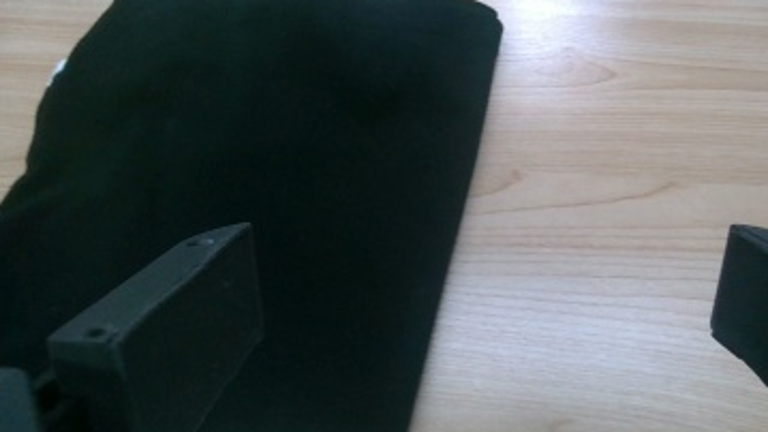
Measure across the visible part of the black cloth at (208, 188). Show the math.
Actual size ≈ 18.2 cm
Edges: (33, 145), (451, 250)
Apparent size = √((451 - 33)² + (250 - 145)²) = 431 px
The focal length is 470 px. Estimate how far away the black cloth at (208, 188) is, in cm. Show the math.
Depth = focal length × actual size / apparent size = 470 × 18.2 / 431 = 19.8 cm
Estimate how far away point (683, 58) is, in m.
0.23
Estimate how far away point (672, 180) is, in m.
0.20
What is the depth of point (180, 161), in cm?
18.9
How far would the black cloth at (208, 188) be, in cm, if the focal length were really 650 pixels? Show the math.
Depth = focal length × actual size / apparent size = 650 × 18.2 / 431 = 27.4 cm
